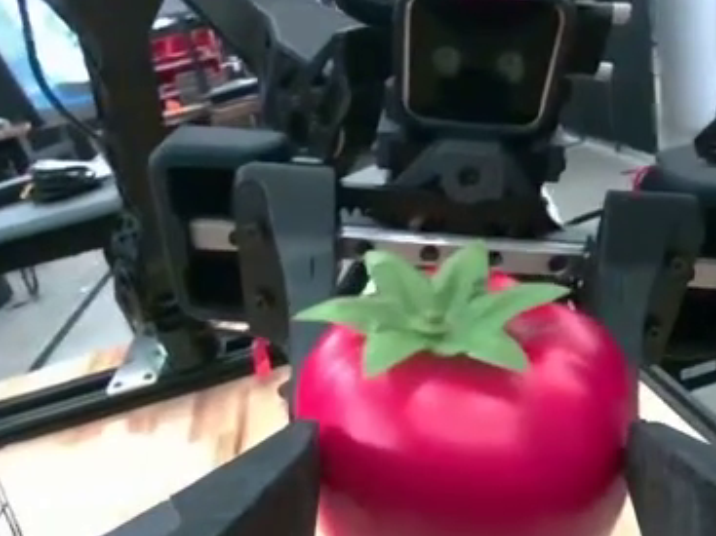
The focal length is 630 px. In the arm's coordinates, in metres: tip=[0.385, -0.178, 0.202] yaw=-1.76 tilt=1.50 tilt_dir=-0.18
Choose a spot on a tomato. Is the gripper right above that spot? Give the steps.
Tomato: at (465, 439)
Going straight down, the gripper lands at: (477, 445)
Error right in the image ≈ -0.001 m
Error up in the image ≈ -0.008 m
Image right, in the arm's axes = (cos(yaw), sin(yaw)) = (cos(-1.76), sin(-1.76)) = (-0.188, -0.982)
Image up, in the arm's axes = (-sin(yaw), cos(yaw)) = (0.982, -0.188)
Move = error right * image right + error up * image up = -0.001 * (-0.188, -0.982) + (-0.008) * (0.982, -0.188) = (-0.008, 0.002) m
New position = tip + move = (0.385, -0.178) + (-0.008, 0.002) = (0.377, -0.176) m
Distance to move = sqrt((-0.008)^2 + 0.002^2) = 0.008 m
Lined up (within 0.02 m)? 0.008 < 0.02, so yes
